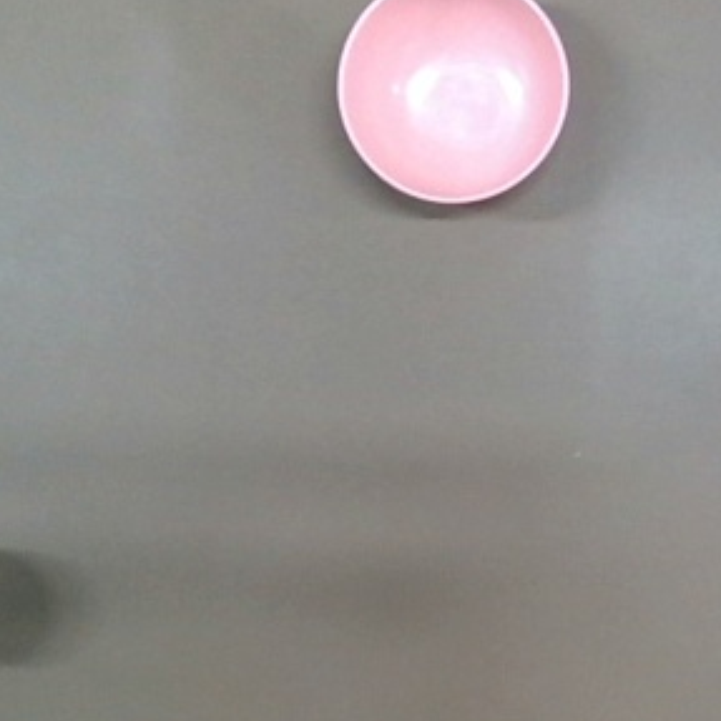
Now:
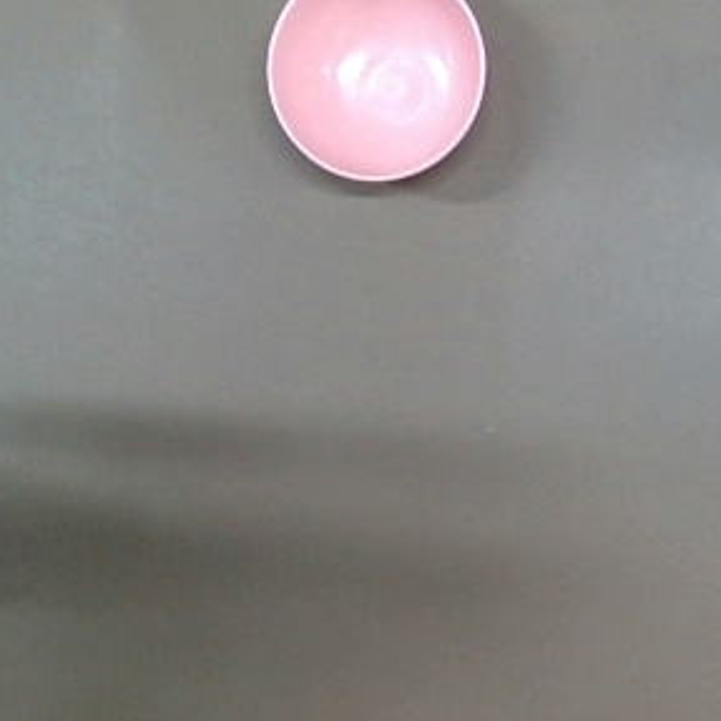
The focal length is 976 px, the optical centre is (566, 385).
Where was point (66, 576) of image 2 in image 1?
[134, 631]
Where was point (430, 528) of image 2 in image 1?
[519, 560]
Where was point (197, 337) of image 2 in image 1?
[264, 374]
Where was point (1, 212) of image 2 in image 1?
[49, 251]
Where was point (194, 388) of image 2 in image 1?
[264, 426]
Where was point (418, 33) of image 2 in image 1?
[489, 48]
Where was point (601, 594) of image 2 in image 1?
[699, 618]
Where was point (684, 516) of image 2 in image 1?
out of view
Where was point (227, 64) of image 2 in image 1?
[285, 87]
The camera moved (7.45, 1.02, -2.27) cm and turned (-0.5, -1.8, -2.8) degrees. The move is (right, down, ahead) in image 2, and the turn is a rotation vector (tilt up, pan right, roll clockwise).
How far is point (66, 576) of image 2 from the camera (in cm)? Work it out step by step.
Same point in image 1: (134, 631)
Lens distortion: small
With the camera's turn undone = (134, 631) rotated by (0.5, 1.8, 2.8) degrees = (160, 598)
Disparity in x = 160 - 66 = 94 px
Pixels from centre = 160 - 566 = -406 px
Depth = (focal length × move right - pixels from centre × move ahead) / disparity = (976 × 7.45 - (-406) × (-2.27)) / 94 = (7271.2 - 921.62) / 94 = 6349.58 / 94 = 67.5 cm
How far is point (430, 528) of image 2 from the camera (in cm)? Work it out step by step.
Same point in image 1: (519, 560)
Lens distortion: small
With the camera's turn undone = (519, 560) rotated by (0.5, 1.8, 2.8) degrees = (541, 549)
Disparity in x = 541 - 430 = 111 px
Pixels from centre = 541 - 566 = -25 px
Depth = (focal length × move right - pixels from centre × move ahead) / disparity = (976 × 7.45 - (-25) × (-2.27)) / 111 = (7271.2 - 56.75) / 111 = 7214.45 / 111 = 65.0 cm
